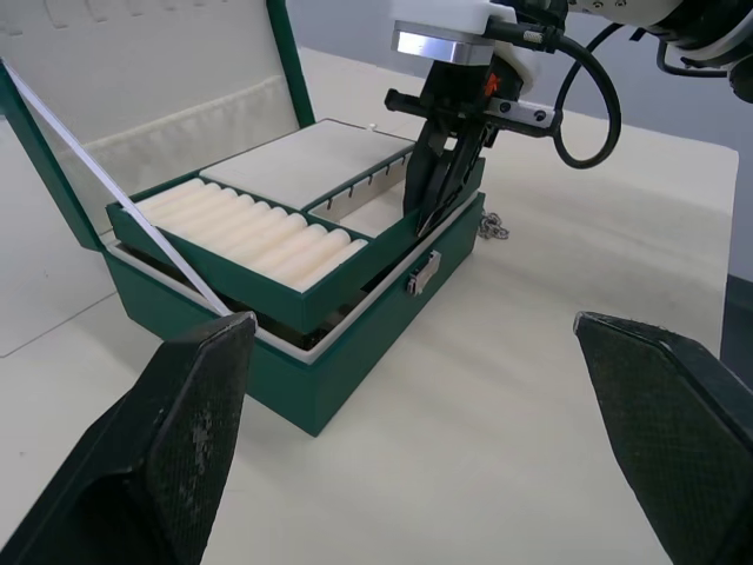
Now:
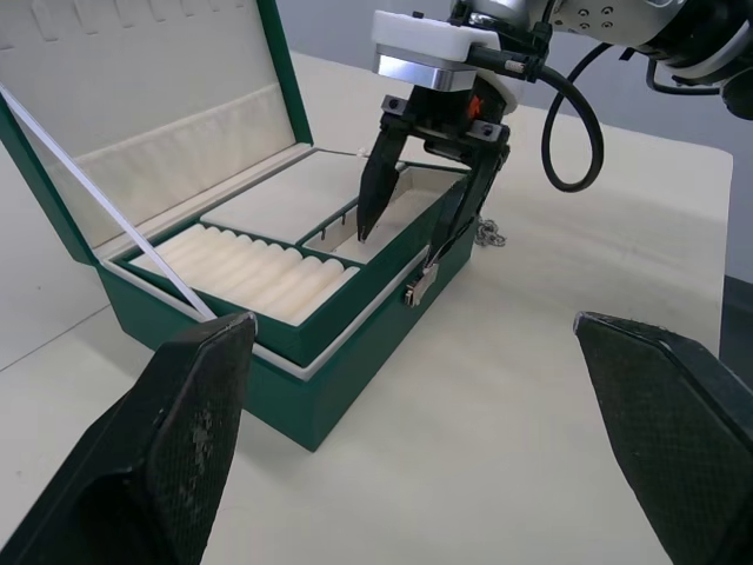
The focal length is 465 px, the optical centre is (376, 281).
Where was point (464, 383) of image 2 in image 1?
[466, 371]
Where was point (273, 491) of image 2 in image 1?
[276, 474]
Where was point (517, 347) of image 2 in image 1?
[519, 337]
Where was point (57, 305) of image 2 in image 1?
[64, 291]
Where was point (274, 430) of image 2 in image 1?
[277, 415]
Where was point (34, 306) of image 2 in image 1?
[42, 292]
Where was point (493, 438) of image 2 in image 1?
[494, 425]
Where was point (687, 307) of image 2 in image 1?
[691, 300]
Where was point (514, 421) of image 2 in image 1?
[516, 410]
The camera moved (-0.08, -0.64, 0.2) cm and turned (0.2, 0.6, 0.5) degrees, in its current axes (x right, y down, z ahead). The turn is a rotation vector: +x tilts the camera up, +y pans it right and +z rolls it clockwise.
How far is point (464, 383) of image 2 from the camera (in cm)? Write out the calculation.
Same point in image 1: (466, 371)
Lens distortion: small
Corrected for the turn = (466, 371) rotated by (-0.2, -0.6, -0.5) degrees = (462, 372)
Parallax in y = 372 - 383 = -11 px
Pixels from centre = 372 - 281 = 91 px
Depth = (focal length * move down - pixels from centre * move ahead) / parallax = (465 * (-0.64) - 91 * 0.2) / (-11) = (-297.6 - 18.2) / (-11) = -315.8 / (-11) = 28.7 cm
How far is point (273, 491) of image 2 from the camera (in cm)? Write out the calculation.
Same point in image 1: (276, 474)
Lens distortion: small
Corrected for the turn = (276, 474) rotated by (-0.2, -0.6, -0.5) degrees = (272, 477)
Parallax in y = 477 - 491 = -14 px
Pixels from centre = 477 - 281 = 196 px
Depth = (focal length * move down - pixels from centre * move ahead) / parallax = (465 * (-0.64) - 196 * 0.2) / (-14) = (-297.6 - 39.2) / (-14) = -336.8 / (-14) = 24.1 cm
